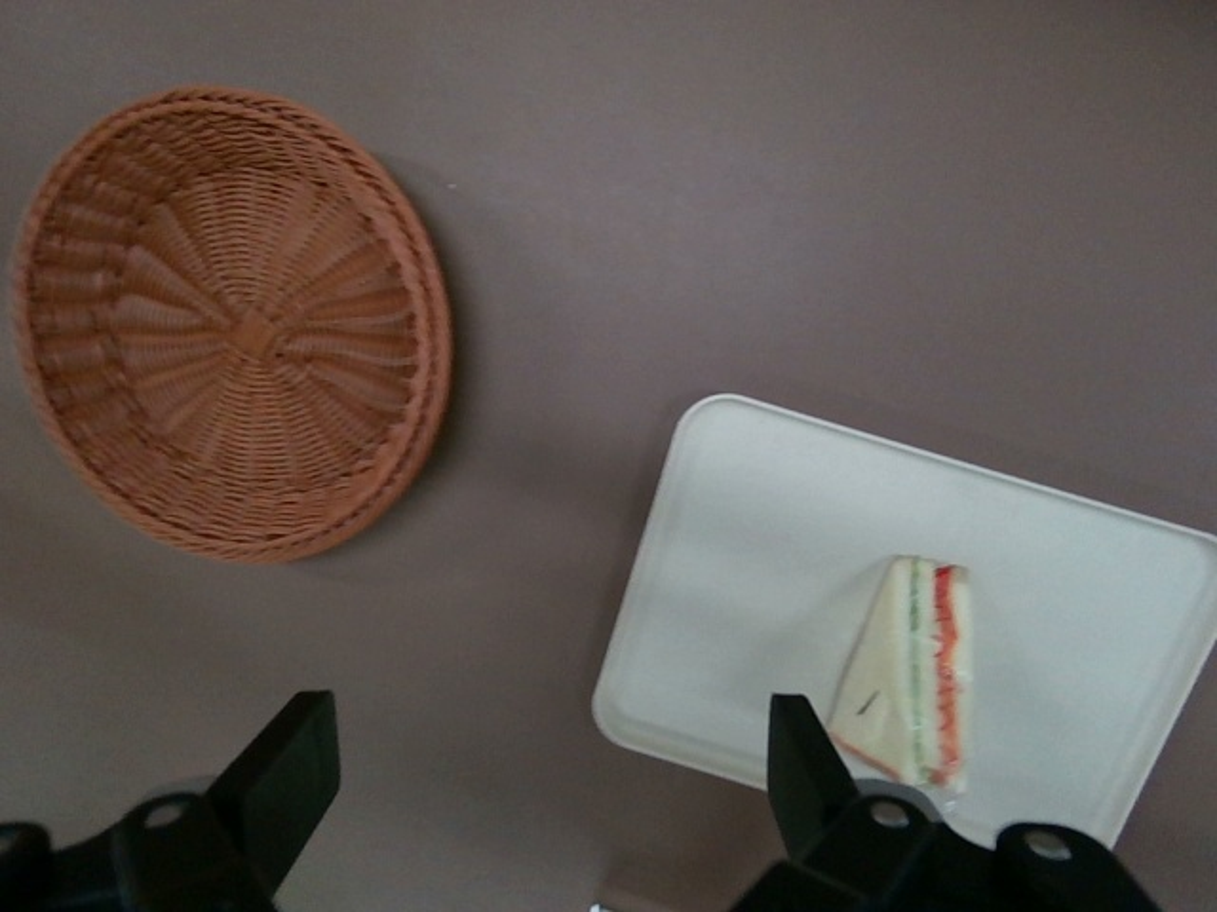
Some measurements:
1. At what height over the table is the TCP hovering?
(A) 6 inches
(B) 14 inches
(B)
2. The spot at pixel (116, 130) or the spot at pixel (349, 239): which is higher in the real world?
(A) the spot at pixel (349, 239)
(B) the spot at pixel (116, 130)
(B)
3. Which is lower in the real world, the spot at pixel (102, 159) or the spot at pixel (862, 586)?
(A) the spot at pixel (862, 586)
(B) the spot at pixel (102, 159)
(A)
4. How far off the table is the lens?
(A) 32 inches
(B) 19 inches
(B)
